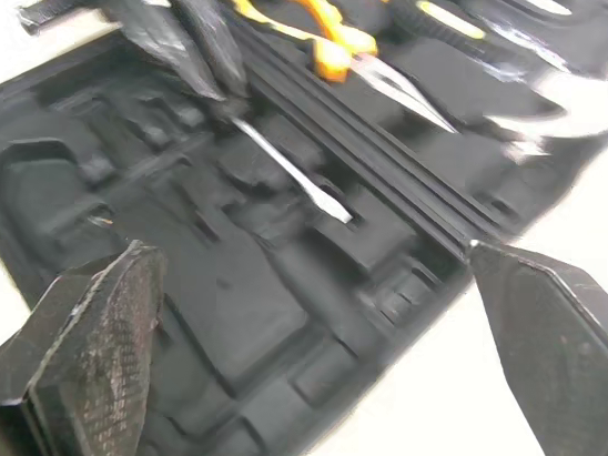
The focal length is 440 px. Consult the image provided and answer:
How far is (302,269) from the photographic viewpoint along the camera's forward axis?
0.602 feet

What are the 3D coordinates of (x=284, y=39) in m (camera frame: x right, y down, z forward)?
(-0.011, -0.106, 0.242)

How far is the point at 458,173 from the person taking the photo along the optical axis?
20.2 cm

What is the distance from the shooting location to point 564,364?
6.7 centimetres

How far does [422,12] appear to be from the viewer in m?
0.252

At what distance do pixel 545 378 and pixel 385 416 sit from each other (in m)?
0.107

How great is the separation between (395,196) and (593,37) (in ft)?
0.549

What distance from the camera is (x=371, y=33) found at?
25.5 cm

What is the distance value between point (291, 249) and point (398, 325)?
0.054 metres

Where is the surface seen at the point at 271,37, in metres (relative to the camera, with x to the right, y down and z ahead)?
(-0.019, -0.108, 0.242)

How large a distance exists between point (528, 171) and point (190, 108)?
17.1 centimetres

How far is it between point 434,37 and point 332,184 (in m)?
0.114

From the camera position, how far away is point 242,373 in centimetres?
16.0

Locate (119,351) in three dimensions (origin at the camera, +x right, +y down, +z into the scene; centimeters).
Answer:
(-3.0, 2.0, 6.8)

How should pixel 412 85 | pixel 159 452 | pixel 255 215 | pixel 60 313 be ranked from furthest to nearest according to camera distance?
pixel 412 85, pixel 255 215, pixel 159 452, pixel 60 313

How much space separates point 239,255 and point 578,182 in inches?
6.90

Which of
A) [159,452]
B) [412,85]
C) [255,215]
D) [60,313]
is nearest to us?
[60,313]

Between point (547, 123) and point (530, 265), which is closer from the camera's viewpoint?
point (530, 265)

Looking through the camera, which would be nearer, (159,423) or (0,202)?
(159,423)

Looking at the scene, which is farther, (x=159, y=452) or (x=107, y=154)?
(x=107, y=154)

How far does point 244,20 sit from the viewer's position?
24.7 centimetres

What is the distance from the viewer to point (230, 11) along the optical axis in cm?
24.7

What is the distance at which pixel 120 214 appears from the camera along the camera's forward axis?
0.623ft
